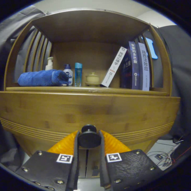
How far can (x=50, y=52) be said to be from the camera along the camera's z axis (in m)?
0.458

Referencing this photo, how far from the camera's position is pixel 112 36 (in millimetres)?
415

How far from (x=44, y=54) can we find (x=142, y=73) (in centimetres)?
51.4

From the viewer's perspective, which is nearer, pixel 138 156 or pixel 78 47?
pixel 138 156

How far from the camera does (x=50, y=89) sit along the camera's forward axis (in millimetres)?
181

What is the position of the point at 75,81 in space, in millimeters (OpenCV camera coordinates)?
(-104, -86, 448)

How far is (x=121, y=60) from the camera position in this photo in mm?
359

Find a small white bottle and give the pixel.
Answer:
[67, 73]

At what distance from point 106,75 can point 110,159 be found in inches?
14.16

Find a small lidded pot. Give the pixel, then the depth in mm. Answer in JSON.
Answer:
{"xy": [92, 79], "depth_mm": 426}

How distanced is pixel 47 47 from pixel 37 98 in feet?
1.624

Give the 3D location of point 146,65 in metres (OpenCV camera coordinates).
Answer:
(0.214, -0.143, 0.295)

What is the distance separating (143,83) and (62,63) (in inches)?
18.70

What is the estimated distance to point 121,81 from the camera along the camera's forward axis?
48.1 cm

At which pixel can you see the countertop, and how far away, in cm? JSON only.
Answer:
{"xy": [87, 89], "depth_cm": 18.8}

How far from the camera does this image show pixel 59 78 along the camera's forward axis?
252 millimetres

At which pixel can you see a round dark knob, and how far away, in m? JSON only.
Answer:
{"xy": [89, 137], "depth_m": 0.115}

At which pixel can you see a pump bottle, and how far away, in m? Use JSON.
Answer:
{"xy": [49, 63], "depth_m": 0.396}

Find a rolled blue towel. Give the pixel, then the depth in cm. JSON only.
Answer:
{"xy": [42, 78], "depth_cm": 22.3}

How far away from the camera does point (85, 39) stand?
45.9cm

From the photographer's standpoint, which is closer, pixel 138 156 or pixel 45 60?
pixel 138 156

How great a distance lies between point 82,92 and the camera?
0.188 m

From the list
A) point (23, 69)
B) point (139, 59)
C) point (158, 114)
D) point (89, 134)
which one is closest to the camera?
point (89, 134)
